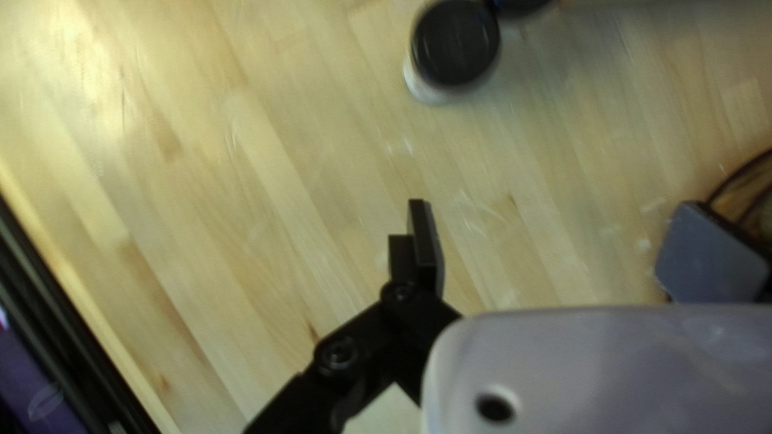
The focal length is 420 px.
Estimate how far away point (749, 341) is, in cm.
7.3
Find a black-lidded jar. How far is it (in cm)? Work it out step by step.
Location: (454, 41)
Edges: (410, 39), (493, 63)
Span in the image = sqrt((493 - 410)**2 + (63 - 39)**2) = 86 px
Physical span ~ 4.3 cm
Depth = focal length * physical span / span in the image = 420 * 4.3 / 86 = 21.0 cm
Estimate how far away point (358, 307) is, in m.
0.345
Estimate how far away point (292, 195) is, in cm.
32.9
